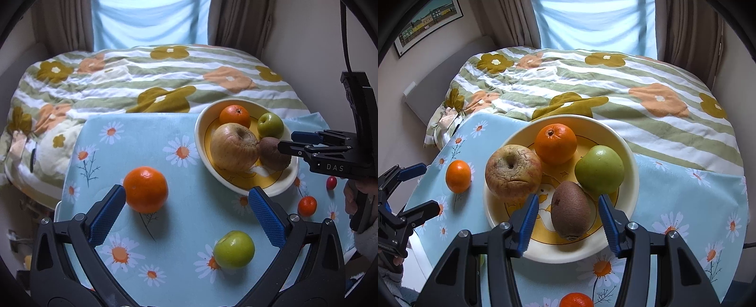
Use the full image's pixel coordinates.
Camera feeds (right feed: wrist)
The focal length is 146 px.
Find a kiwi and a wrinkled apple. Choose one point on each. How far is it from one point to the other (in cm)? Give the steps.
Kiwi: pixel (570, 210), depth ≈ 13.0 cm
Wrinkled apple: pixel (513, 170), depth ≈ 14.9 cm
Offset in the image plane ≈ 7.2 cm
Depth offset = 14.9 − 13.0 = 1.9 cm
Total distance = √(offset in the image plane² + depth offset²) = √(7.2² + 1.9²) = 7.4 cm
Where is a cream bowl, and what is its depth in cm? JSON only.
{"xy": [626, 151], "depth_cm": 16.7}
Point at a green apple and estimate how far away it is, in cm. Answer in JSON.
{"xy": [599, 168], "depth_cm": 14.5}
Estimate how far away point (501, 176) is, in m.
0.14
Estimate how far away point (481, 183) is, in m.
0.22
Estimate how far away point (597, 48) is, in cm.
103.2
